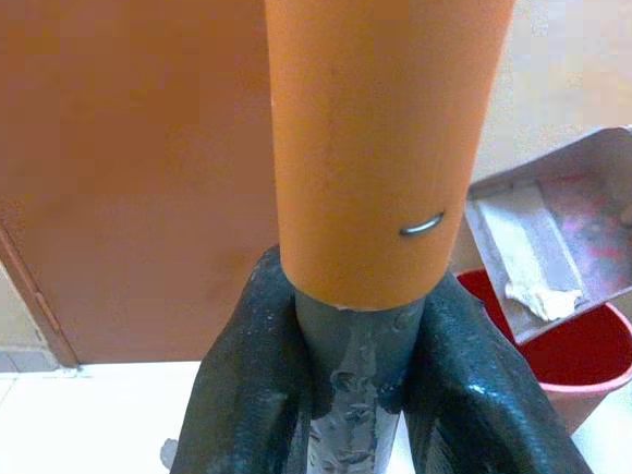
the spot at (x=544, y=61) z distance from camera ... 62.3cm.
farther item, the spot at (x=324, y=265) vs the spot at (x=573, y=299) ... The spot at (x=573, y=299).
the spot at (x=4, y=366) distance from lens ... 96.8cm.
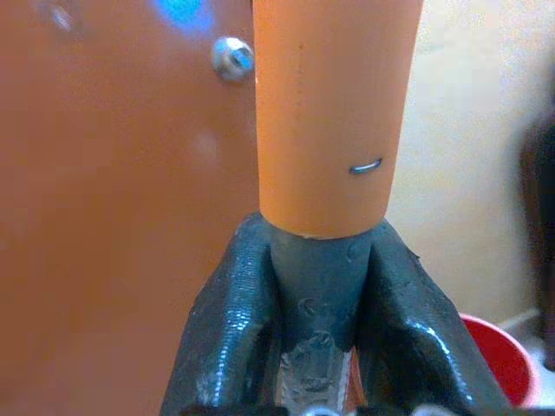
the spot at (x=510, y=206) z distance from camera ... 81.1cm.
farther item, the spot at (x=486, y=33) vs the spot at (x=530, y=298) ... The spot at (x=530, y=298).
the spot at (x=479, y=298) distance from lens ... 86.3cm.
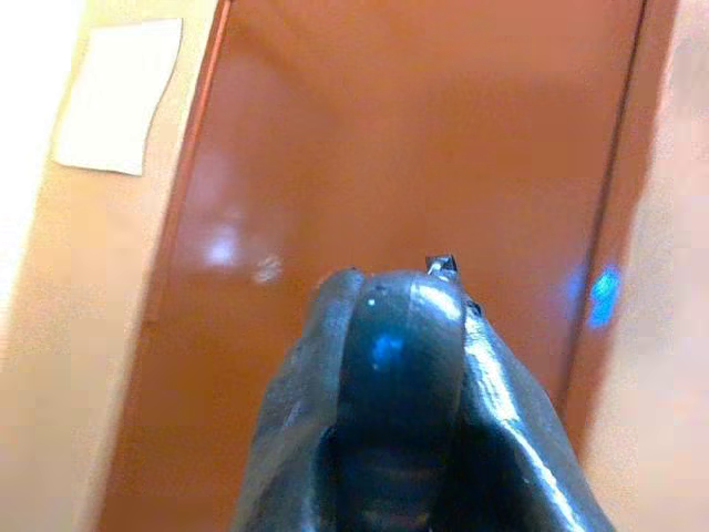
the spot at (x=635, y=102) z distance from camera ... 62.8cm.
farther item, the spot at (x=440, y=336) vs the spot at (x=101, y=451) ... The spot at (x=101, y=451).
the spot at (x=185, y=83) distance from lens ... 97.0cm.
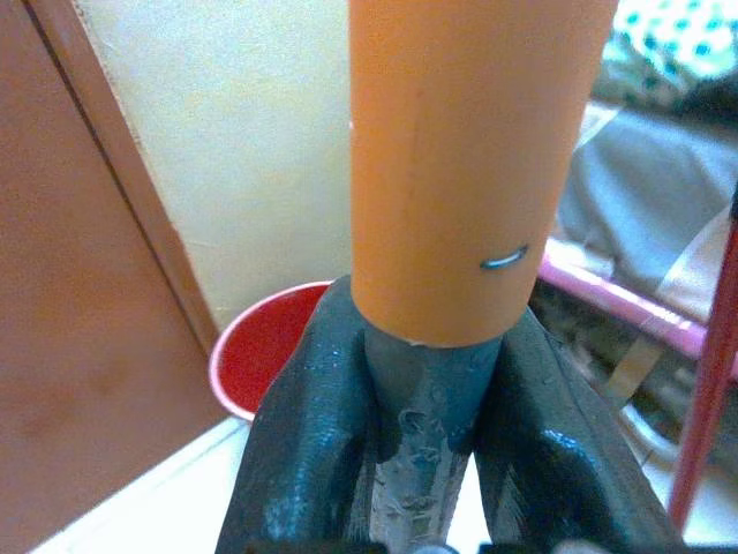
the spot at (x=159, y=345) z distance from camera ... 74.9cm.
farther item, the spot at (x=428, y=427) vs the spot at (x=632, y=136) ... The spot at (x=632, y=136).
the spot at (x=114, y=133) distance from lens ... 55.3cm.
